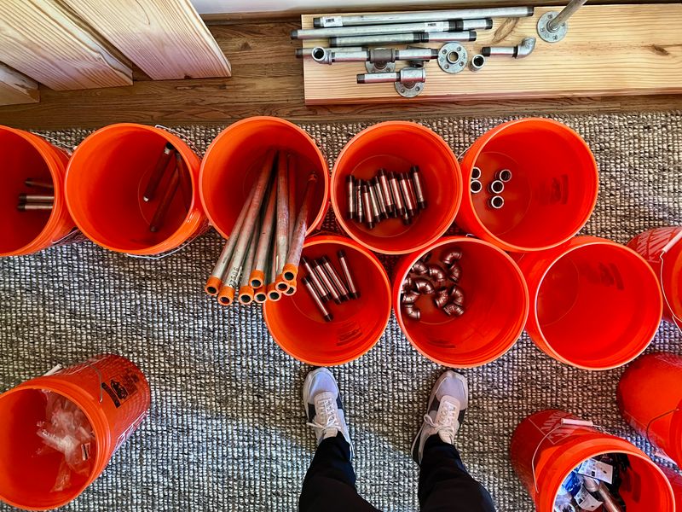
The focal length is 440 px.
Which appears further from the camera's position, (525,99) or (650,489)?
(525,99)

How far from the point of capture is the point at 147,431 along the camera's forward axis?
1412 mm

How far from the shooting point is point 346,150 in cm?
108

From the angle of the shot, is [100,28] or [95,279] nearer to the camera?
[100,28]

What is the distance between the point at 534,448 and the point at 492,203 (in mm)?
712

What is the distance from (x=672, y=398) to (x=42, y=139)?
70.4 inches

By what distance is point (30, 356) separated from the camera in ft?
4.65

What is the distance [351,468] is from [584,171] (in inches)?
40.2

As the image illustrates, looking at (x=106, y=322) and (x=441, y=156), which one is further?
(x=106, y=322)

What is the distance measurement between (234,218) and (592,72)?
3.76 ft

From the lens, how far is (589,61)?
1313 millimetres

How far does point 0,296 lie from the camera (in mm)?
1411

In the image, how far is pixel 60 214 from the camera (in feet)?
3.59

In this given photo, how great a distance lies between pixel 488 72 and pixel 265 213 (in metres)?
0.80

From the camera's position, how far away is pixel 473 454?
1.40m

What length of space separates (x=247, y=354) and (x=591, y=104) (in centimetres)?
135

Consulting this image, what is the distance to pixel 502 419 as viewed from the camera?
1.39 meters

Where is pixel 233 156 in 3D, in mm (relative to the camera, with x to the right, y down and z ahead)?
(-295, -271, 1204)

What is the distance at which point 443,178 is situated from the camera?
1.18 meters

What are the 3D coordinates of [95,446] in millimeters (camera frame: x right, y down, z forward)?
(-688, 535, 1236)

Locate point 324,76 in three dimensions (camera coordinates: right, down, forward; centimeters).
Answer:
(-5, -54, 133)
